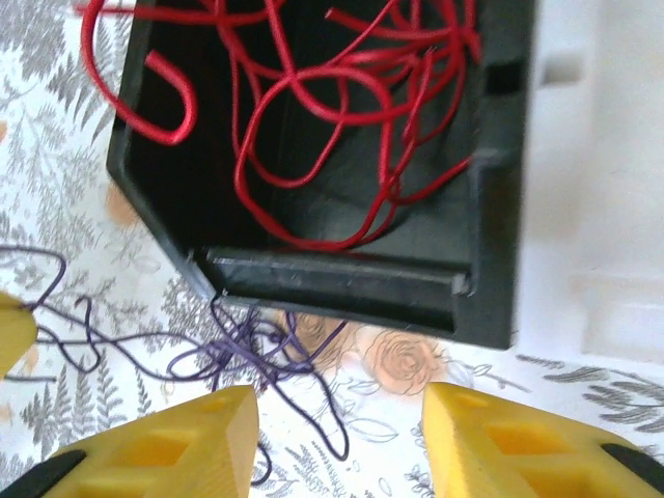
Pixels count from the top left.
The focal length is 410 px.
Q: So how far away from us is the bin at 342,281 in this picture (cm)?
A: 12.6 centimeters
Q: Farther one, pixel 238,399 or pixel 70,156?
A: pixel 70,156
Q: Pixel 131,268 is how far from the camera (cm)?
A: 23.2 centimeters
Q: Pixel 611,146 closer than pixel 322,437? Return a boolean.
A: true
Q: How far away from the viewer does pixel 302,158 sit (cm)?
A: 18.5 centimeters
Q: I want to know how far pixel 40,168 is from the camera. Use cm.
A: 28.7 centimeters
